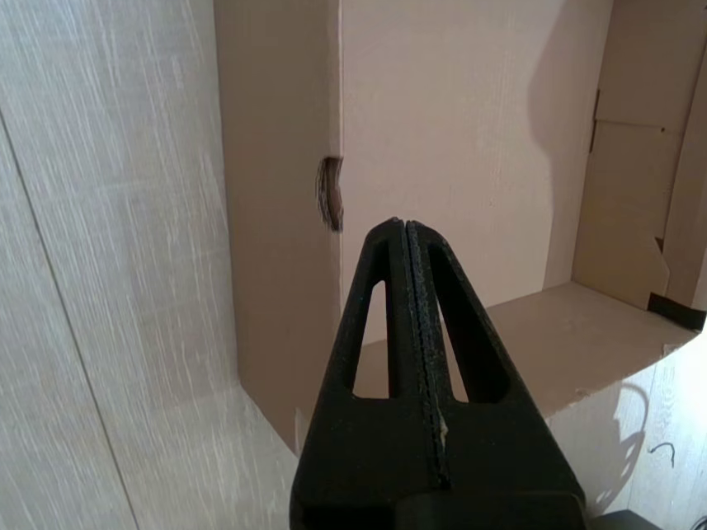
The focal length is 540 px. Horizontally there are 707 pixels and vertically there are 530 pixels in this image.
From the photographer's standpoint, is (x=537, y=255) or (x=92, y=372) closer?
(x=92, y=372)

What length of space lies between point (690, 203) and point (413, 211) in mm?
184

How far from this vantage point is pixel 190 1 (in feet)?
0.830

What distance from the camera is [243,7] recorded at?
0.226 meters

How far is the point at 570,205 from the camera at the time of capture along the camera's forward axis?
408 mm

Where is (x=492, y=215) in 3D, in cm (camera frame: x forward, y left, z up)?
(37.0, -9.6, 3.4)

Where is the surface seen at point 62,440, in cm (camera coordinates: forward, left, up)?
(29.1, 15.9, -9.6)

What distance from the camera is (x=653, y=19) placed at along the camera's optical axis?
337 mm

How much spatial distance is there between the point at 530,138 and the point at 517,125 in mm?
16

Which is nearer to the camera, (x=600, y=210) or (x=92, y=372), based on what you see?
(x=92, y=372)

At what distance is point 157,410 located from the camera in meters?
0.315

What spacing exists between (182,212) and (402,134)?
0.425 ft

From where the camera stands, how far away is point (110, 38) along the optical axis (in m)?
0.242

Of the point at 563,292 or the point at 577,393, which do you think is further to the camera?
the point at 563,292

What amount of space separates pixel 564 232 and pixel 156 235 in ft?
0.984

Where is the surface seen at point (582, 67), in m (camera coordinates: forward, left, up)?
(0.363, -0.156, 0.135)

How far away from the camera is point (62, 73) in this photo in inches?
9.34

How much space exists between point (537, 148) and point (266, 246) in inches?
8.59

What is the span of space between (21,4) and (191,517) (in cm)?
30.3

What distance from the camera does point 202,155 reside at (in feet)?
0.918

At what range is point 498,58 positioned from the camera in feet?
1.064
